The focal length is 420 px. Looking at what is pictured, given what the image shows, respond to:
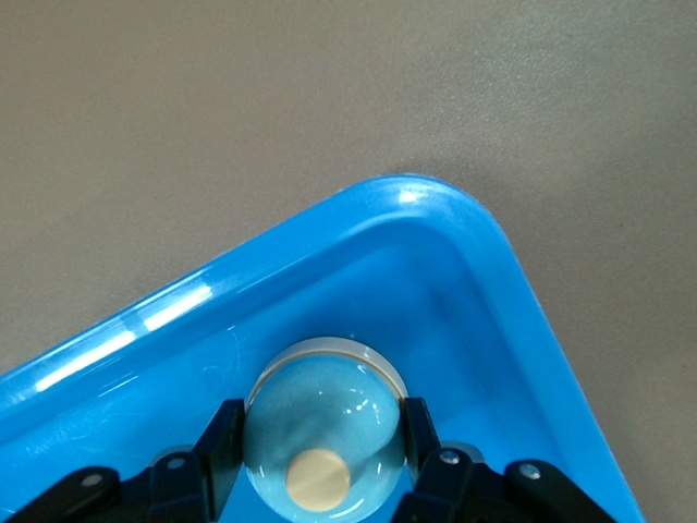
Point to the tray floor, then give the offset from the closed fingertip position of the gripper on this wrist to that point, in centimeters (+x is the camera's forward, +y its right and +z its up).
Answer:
[456, 316], offset (-0.4, 5.1, 4.0)

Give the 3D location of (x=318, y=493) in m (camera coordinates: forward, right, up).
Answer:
(0.124, -0.010, -0.068)

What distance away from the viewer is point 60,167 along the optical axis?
6.61 inches

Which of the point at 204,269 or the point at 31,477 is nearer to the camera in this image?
the point at 204,269

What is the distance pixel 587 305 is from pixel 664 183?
5.3cm

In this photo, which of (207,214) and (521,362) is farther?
(207,214)

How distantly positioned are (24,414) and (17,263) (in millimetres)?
63

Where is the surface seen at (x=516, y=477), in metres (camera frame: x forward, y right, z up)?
(0.102, 0.041, -0.052)

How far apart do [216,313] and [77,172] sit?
0.279 feet

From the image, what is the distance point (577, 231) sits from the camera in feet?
0.523

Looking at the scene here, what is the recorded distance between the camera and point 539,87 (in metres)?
0.154

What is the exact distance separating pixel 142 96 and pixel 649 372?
22.6 centimetres

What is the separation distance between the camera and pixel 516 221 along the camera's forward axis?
160mm

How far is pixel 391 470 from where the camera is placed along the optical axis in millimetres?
135

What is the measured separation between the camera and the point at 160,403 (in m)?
0.174

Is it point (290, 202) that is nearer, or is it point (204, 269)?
point (204, 269)

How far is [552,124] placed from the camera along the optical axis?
0.155m

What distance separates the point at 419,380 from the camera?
0.165 metres

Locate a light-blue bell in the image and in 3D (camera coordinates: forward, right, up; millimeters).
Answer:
(327, 399), at (131, -7, -42)
